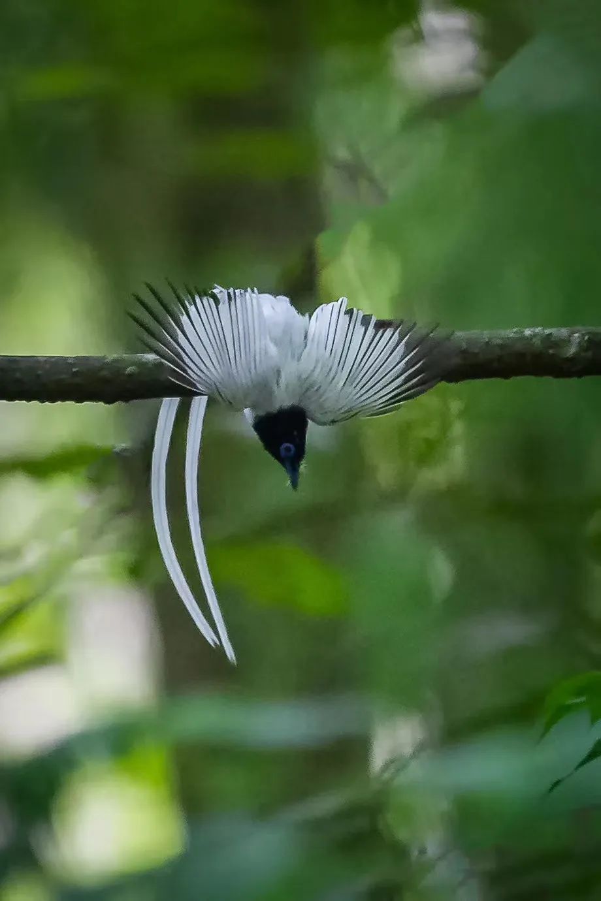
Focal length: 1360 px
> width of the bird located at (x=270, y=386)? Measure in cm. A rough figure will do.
15 cm
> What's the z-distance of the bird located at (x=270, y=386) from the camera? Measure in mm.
723 mm
